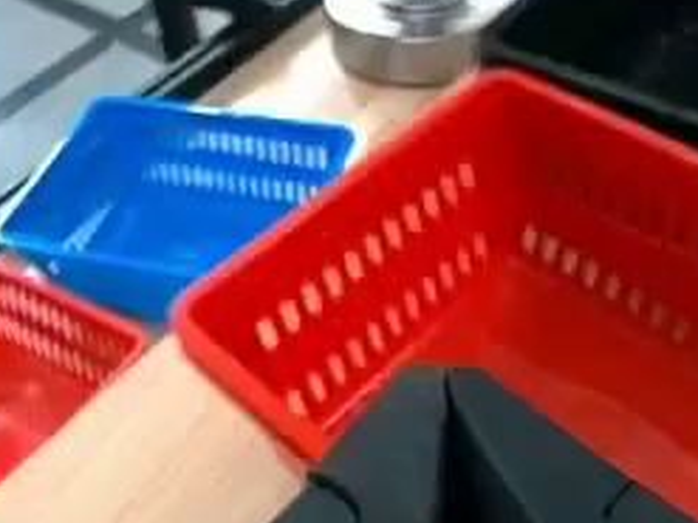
Depth-wise, of the surface at [55, 490] and the surface at [9, 453], the nearer is the surface at [55, 490].
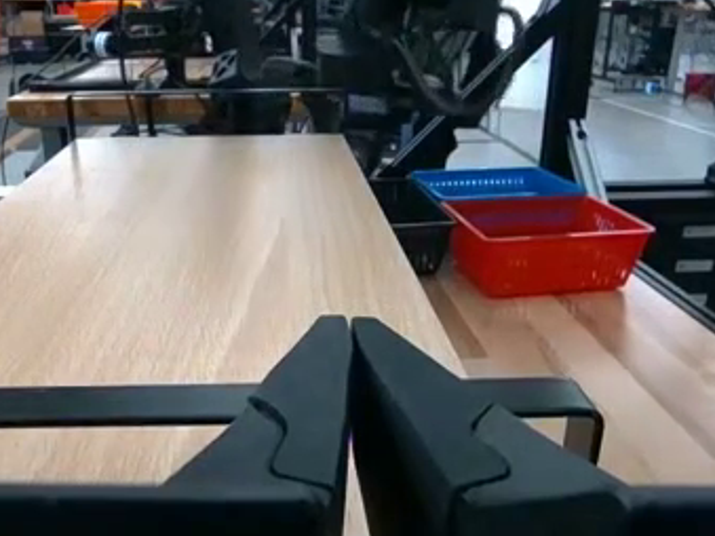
Depth-wise, of the surface at [638, 264] and the surface at [370, 425], the nearer is the surface at [370, 425].
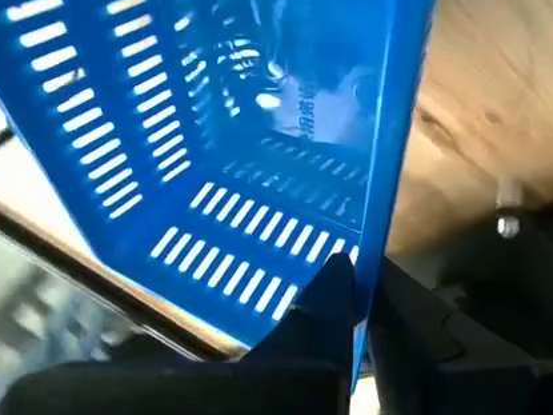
Depth-wise, of the surface at [183, 188] and the surface at [23, 82], the nearer is the surface at [23, 82].
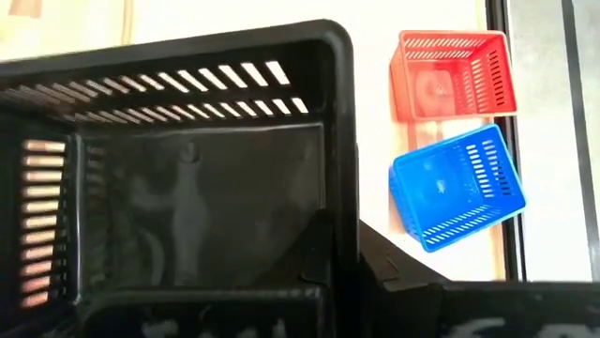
Depth-wise, of the surface at [160, 239] and the surface at [467, 307], the nearer is the surface at [467, 307].
